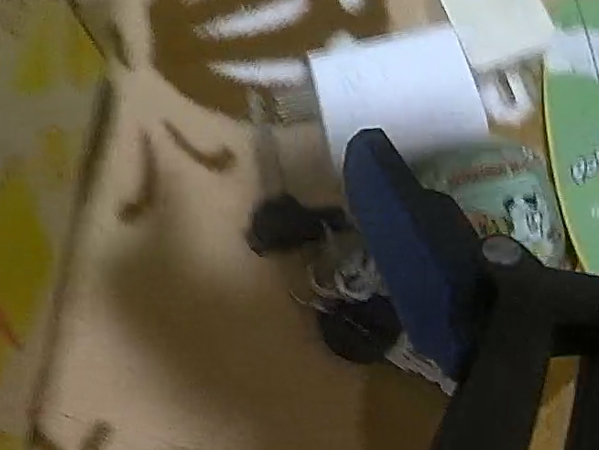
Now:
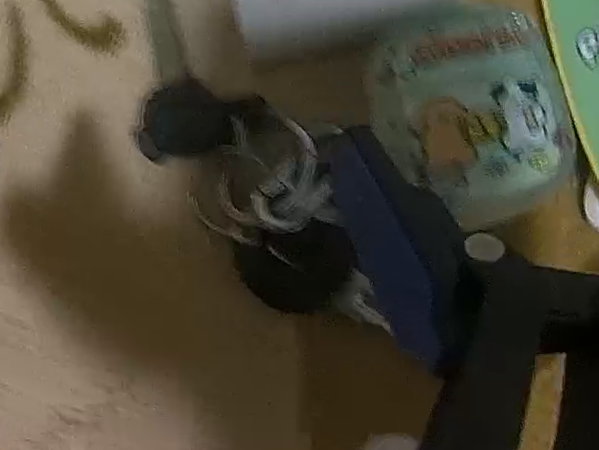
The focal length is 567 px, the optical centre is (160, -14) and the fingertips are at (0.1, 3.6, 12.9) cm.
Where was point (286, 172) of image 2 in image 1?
[358, 259]
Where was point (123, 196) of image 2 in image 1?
[230, 279]
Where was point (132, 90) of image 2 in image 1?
[242, 202]
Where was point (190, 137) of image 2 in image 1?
[285, 234]
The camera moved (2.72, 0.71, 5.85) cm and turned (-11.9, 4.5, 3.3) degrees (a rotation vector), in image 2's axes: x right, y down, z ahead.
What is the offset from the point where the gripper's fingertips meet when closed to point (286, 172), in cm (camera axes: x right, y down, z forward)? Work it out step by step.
Same point in image 1: (358, 259)
Lens distortion: too large to triangulate
Depth by eye ≈ 13.4 cm
Right of the camera ≈ 3.2 cm
Down from the camera ≈ 4.7 cm
From the fingertips = (right, down, depth) - fingertips = (3.2, 4.7, 13.4) - (0.1, 3.6, 12.9) = (3.1, 1.1, 0.5) cm
If I closed now, would that point be between the fingertips? maybe
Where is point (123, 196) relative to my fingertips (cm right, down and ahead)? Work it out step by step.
Same point in image 1: (230, 279)
Lens distortion: too large to triangulate
Depth by eye ≈ 15.3 cm
Right of the camera ≈ -1.1 cm
Down from the camera ≈ 6.0 cm
From the fingertips = (right, down, depth) - fingertips = (-1.1, 6.0, 15.3) - (0.1, 3.6, 12.9) = (-1.2, 2.4, 2.4) cm
If I closed now, would that point be between the fingertips? no
